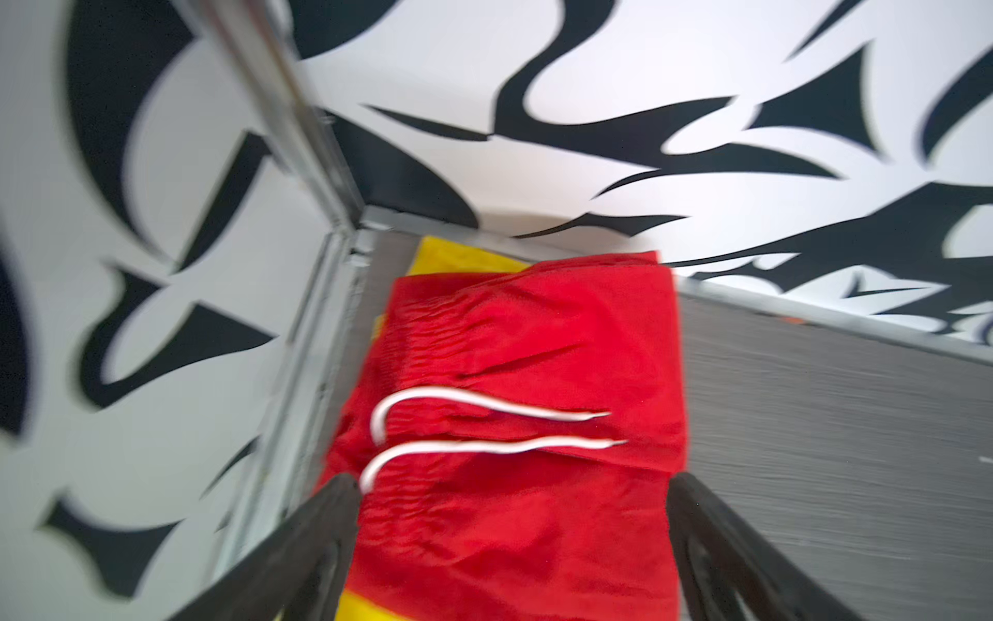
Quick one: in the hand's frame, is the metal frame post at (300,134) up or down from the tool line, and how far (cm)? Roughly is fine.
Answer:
7 cm up
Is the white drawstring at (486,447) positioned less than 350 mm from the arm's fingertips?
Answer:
yes
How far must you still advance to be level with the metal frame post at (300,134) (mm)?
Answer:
240 mm
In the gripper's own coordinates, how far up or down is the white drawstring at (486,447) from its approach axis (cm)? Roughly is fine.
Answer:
12 cm down
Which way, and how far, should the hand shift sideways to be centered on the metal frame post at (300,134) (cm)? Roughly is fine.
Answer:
16 cm to the left
